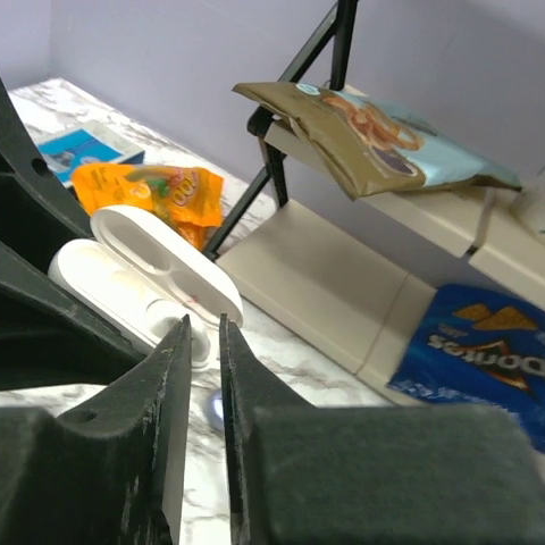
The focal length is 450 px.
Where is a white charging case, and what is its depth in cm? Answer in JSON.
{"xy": [141, 275], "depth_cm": 16.0}
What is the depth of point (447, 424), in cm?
3.3
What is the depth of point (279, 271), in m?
0.62
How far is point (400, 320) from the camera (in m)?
0.63
